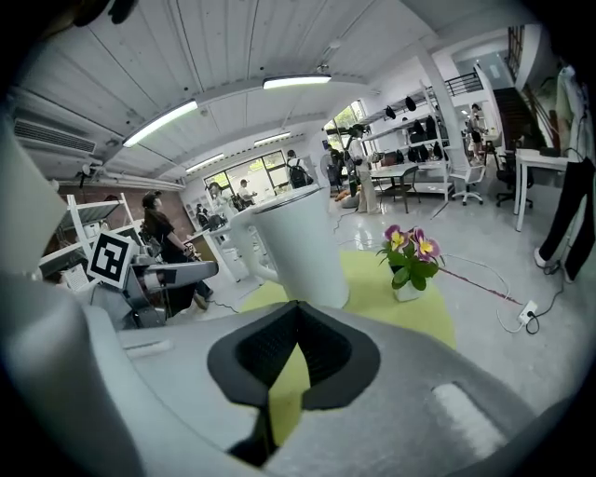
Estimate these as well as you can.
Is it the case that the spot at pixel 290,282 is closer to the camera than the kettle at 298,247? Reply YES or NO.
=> NO
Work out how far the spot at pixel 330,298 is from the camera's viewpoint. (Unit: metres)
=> 0.257 m
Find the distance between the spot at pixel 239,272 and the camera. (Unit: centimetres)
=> 205.1 cm
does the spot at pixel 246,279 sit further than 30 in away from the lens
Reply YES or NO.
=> YES
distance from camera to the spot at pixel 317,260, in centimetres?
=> 22.9 cm
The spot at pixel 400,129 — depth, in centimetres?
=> 204.6 cm
